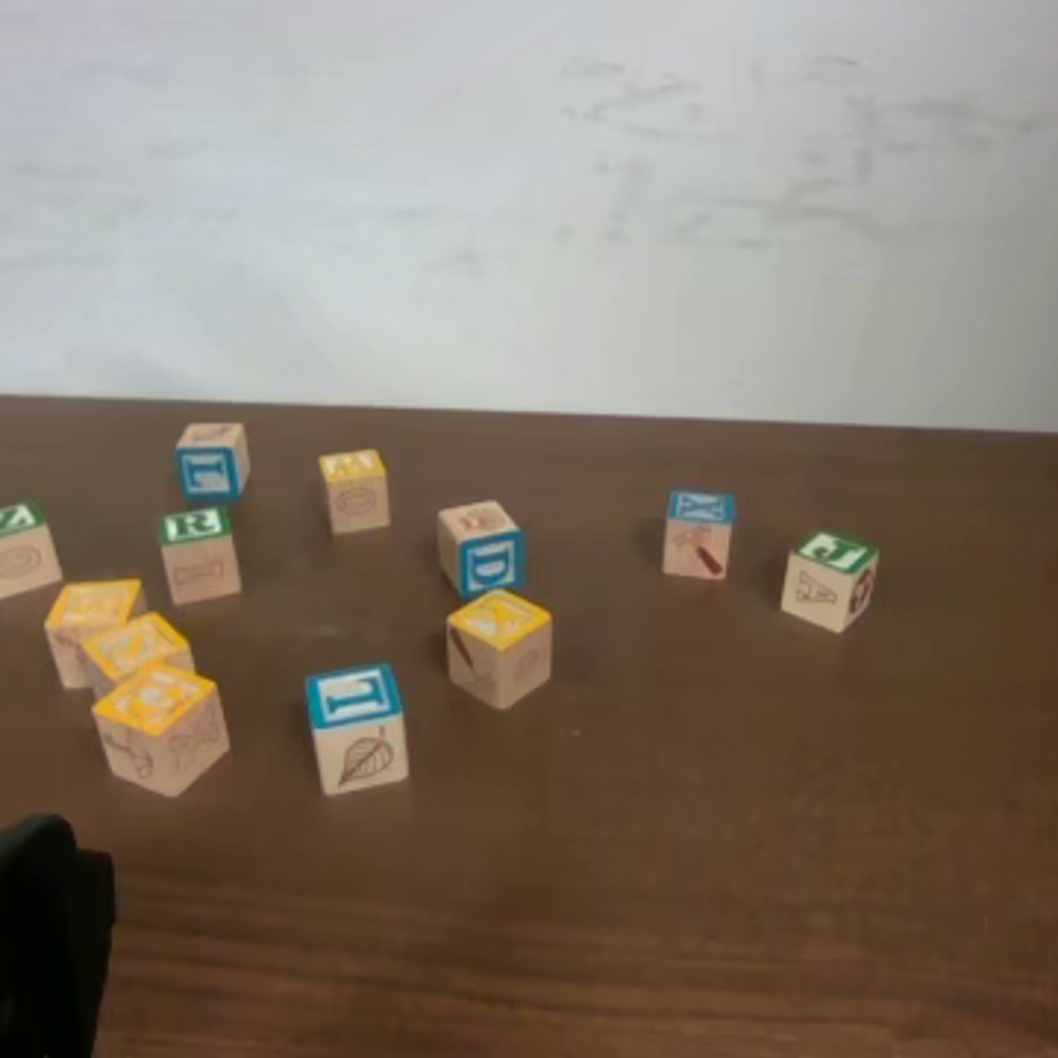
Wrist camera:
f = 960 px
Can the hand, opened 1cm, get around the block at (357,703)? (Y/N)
N

